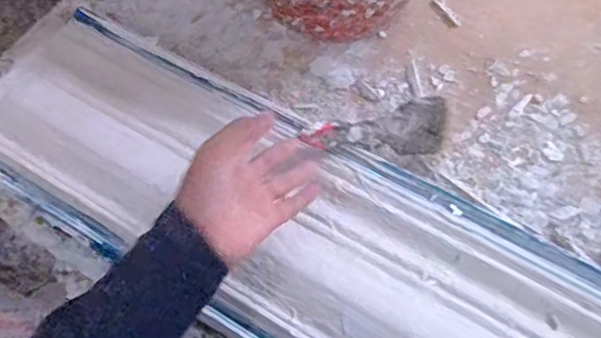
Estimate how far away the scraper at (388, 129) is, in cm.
55.4
